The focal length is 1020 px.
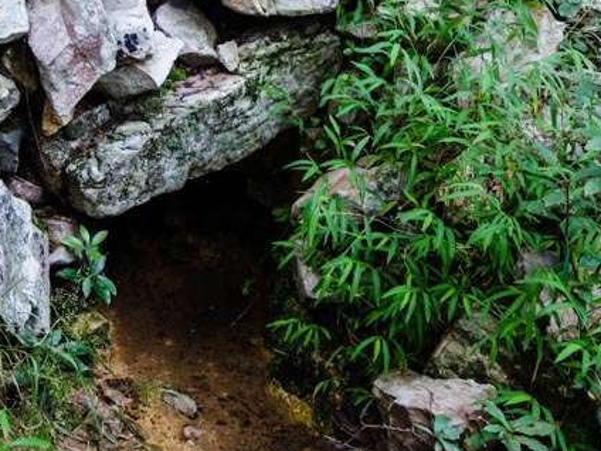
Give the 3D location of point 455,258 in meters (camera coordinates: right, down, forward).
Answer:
(0.57, 0.12, 3.87)

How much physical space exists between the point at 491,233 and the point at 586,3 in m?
1.27

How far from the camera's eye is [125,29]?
3.84 meters

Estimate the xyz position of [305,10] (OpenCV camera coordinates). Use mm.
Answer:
(22, -914, 4271)

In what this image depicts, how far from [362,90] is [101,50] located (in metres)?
1.03

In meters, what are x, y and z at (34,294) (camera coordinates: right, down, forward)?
(-0.95, 0.25, 3.63)

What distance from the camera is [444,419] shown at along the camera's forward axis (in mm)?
3602

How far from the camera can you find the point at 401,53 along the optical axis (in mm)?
3979

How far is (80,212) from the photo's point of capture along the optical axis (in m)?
4.10

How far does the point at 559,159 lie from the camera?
3.68 meters

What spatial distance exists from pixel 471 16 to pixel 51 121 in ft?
5.59

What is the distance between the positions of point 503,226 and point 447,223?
328 millimetres

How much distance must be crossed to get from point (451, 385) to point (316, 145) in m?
1.20

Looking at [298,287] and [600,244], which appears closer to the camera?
[600,244]

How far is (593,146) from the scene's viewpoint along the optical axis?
11.4 ft

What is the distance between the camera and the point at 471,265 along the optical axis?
382 cm

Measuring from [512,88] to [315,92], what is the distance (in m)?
1.06

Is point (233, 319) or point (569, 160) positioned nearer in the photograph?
point (569, 160)

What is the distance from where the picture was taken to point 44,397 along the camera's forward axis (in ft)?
11.6

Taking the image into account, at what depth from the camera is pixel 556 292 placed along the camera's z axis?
3.61 metres

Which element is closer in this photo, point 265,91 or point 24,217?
point 24,217
